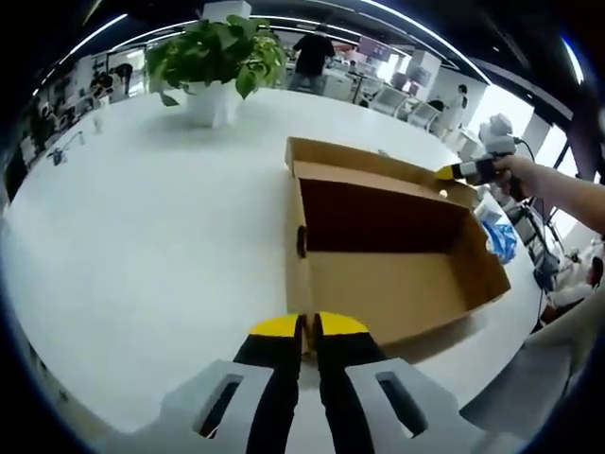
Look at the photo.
Checking point (420,73) against the potted plant seen at (213,95), the one with less depth is the potted plant seen at (213,95).
The depth of point (173,123) is 417mm.
In this photo, of the open brown cardboard shoe box seen at (378,292) and point (282,130), the more distant one is point (282,130).
